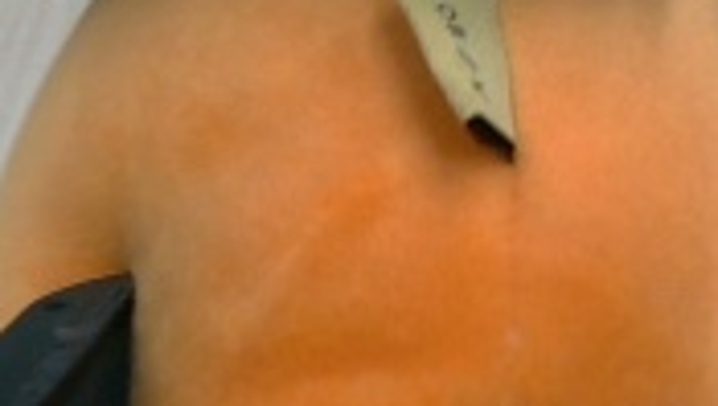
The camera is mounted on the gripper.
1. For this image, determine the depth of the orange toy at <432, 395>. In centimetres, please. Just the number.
6.8
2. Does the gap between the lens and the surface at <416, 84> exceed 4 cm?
Yes.
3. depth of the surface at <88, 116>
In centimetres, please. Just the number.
8.9
